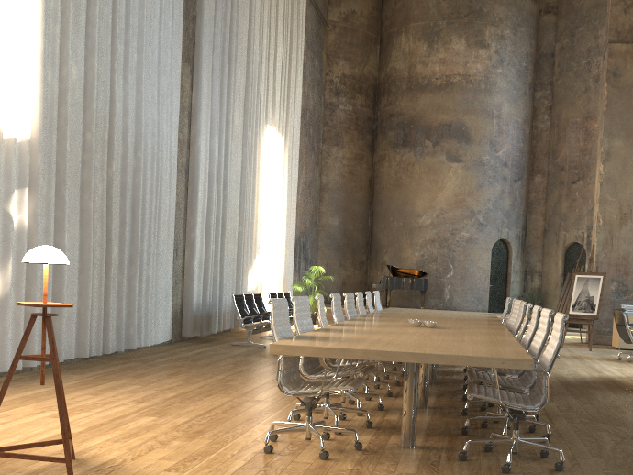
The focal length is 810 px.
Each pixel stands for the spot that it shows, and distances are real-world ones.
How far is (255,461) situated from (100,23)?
682 cm

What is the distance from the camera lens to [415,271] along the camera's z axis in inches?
909

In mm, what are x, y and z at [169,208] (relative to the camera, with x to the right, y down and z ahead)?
(-2203, -418, 12408)

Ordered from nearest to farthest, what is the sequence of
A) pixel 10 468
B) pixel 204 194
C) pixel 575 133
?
pixel 10 468 < pixel 204 194 < pixel 575 133

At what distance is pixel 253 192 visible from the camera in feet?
55.6

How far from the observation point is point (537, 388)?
538 cm

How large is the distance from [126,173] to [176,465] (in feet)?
21.6

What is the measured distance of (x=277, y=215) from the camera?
1911 centimetres

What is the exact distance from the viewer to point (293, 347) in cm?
490

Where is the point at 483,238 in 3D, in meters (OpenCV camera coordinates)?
(5.03, 0.04, 24.20)

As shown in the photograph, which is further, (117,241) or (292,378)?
(117,241)

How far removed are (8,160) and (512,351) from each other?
5.48 metres

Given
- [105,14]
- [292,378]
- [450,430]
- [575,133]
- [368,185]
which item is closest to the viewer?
[292,378]

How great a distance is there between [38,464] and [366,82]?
22496 millimetres

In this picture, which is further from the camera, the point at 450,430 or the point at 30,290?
the point at 30,290

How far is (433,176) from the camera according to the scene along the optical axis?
24367 mm

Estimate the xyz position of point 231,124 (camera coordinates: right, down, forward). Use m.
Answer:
(-1.57, -2.09, 15.45)

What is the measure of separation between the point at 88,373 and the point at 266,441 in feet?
14.0

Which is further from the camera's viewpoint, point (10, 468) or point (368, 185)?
point (368, 185)

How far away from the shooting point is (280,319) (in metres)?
5.49

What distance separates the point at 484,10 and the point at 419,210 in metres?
6.21

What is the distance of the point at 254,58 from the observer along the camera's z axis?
54.9 feet

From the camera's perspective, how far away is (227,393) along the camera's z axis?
7837mm
